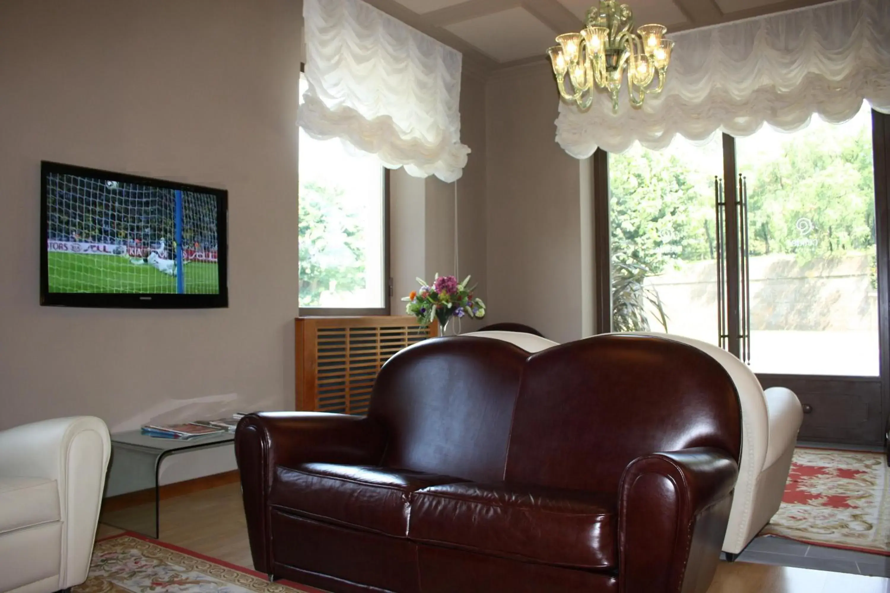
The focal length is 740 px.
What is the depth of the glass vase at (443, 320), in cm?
453.5
